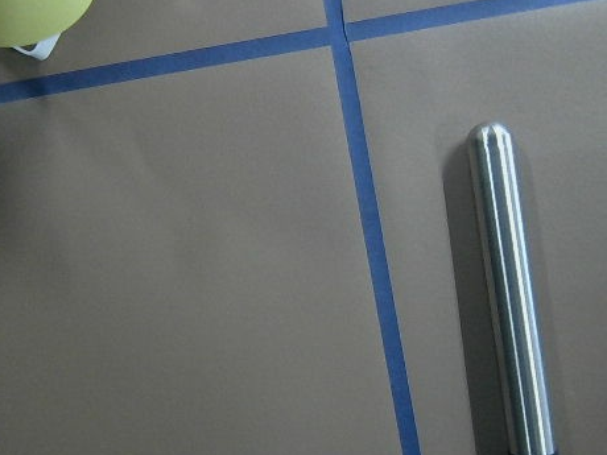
<question>Work out how far point (x=152, y=189) is from the camera's viewpoint.
[A] 32cm
[B] 46cm
[C] 66cm
[D] 23cm</question>
<answer>A</answer>
<question>Depth reading at point (x=15, y=396)?
[A] 16cm
[B] 69cm
[C] 33cm</question>
<answer>C</answer>
<question>What is the depth value of point (x=359, y=358)?
[A] 12cm
[B] 53cm
[C] 20cm
[D] 33cm</question>
<answer>D</answer>
